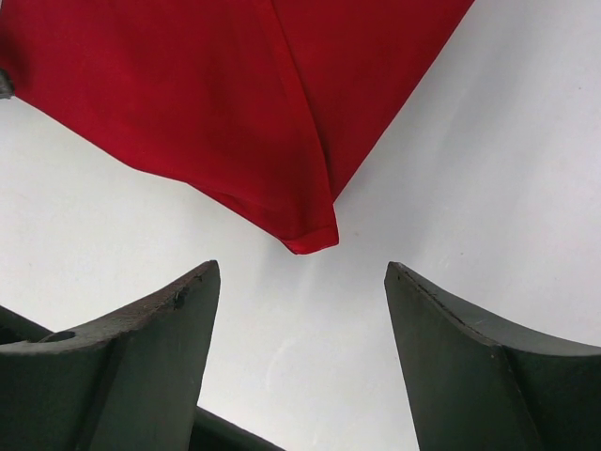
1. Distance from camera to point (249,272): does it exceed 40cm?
no
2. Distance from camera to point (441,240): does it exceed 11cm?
yes
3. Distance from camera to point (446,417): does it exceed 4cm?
yes
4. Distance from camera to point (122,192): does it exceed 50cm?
no
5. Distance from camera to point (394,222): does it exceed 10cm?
yes
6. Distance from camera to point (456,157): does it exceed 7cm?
yes
